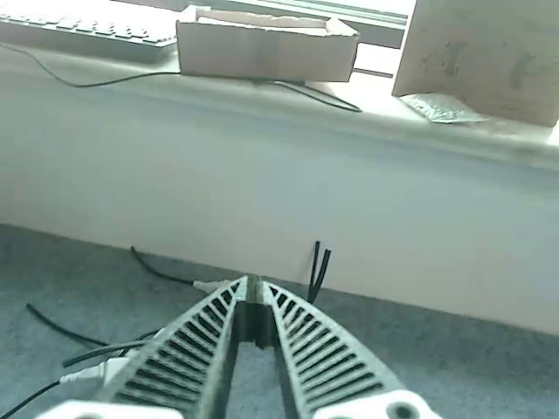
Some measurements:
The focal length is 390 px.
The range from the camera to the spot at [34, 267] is 51.9 cm.
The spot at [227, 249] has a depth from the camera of 53.9 cm.
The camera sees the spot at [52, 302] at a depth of 47.3 cm.
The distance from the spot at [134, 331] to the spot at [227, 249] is 15.2 cm.
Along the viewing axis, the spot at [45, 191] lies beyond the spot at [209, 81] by 12.4 cm.
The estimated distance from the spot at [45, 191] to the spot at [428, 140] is 48.6 cm.
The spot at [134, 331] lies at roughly 45.4 cm from the camera.
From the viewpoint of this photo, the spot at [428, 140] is 40.0 cm away.
